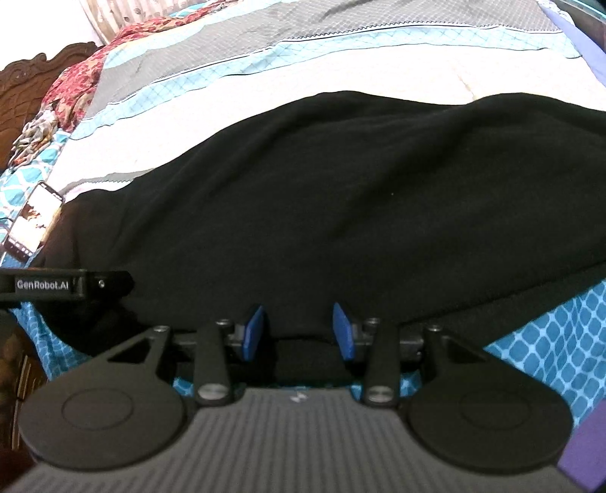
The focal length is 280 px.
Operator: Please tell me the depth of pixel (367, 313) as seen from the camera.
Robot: That's 12.7 centimeters.
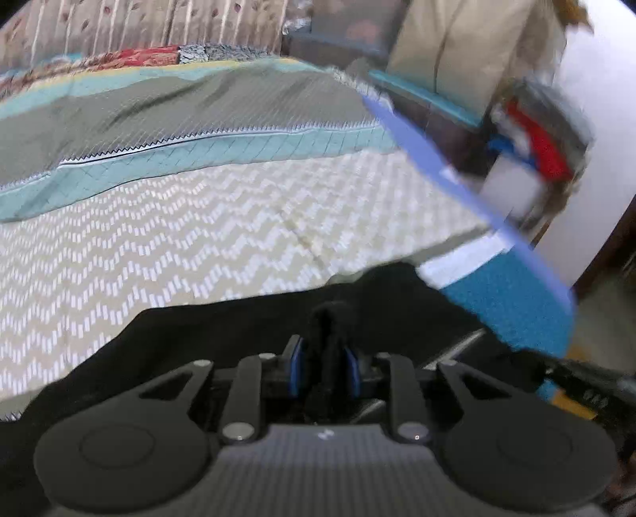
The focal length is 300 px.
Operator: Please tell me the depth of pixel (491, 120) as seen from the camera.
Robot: That's 50.0 centimeters.
